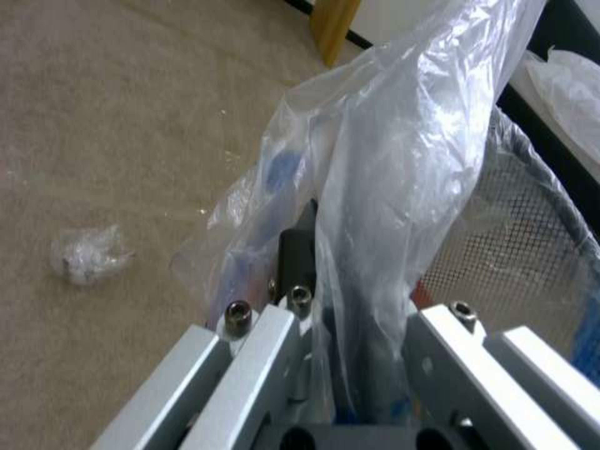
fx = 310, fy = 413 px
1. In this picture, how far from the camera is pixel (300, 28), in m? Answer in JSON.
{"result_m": 1.594}
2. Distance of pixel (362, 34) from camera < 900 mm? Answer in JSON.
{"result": false}
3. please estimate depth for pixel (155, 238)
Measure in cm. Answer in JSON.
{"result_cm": 58.2}
